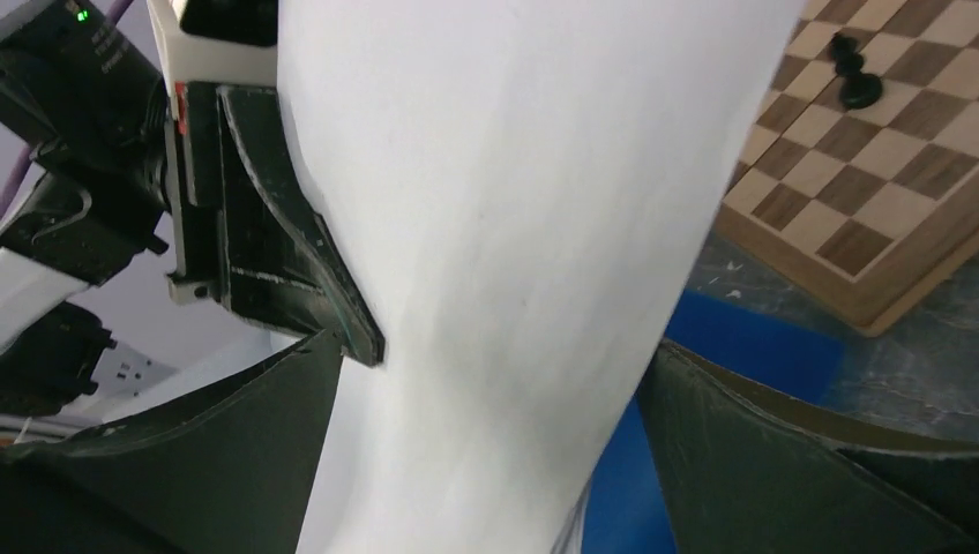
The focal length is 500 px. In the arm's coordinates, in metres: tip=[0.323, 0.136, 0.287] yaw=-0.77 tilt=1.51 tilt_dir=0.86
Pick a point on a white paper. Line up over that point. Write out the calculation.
White paper: at (484, 239)
Spot straight below the gripper: (506, 347)
Offset right in the image: about 0.010 m (as if seen from straight overhead; perspective puts the point's pixel left of the landing spot)
Offset up in the image: about 0.026 m
Image right, in the arm's axes = (cos(yaw), sin(yaw)) = (cos(-0.77), sin(-0.77)) = (0.718, -0.696)
Image up, in the arm's axes = (-sin(yaw), cos(yaw)) = (0.696, 0.718)
Move = offset right * image right + offset up * image up = 0.010 * (0.718, -0.696) + 0.026 * (0.696, 0.718) = (0.025, 0.012) m
New position = tip + move = (0.323, 0.136) + (0.025, 0.012) = (0.348, 0.148) m
Distance to move = sqrt(0.025^2 + 0.012^2) = 0.028 m
Lined up before the move (within 0.02 m)? 0.028 >= 0.02, so no
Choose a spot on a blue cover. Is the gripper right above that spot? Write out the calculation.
Blue cover: at (769, 351)
Spot straight below the gripper: (506, 347)
Offset right in the image: about 0.013 m
Offset up in the image: about 0.088 m
Image right, in the arm's axes = (cos(yaw), sin(yaw)) = (cos(-0.77), sin(-0.77)) = (0.718, -0.696)
Image up, in the arm's axes = (-sin(yaw), cos(yaw)) = (0.696, 0.718)
Move = offset right * image right + offset up * image up = 0.013 * (0.718, -0.696) + 0.088 * (0.696, 0.718) = (0.071, 0.054) m
New position = tip + move = (0.323, 0.136) + (0.071, 0.054) = (0.394, 0.190) m
Distance to move = sqrt(0.071^2 + 0.054^2) = 0.089 m
Lined up (within 0.02 m)? 0.089 >= 0.02, so no
